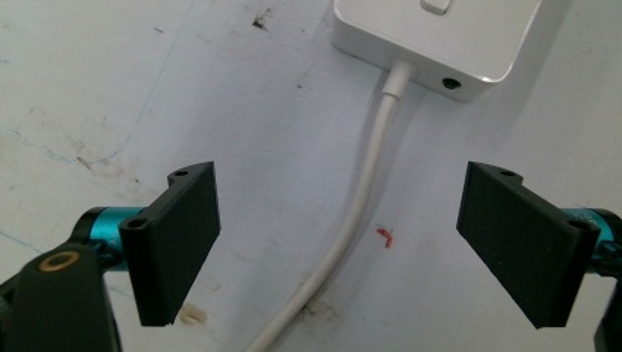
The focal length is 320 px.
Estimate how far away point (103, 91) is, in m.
0.18
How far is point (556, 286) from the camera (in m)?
0.07
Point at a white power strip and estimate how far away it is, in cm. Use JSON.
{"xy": [458, 37], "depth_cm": 14.2}
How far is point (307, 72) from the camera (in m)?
0.17
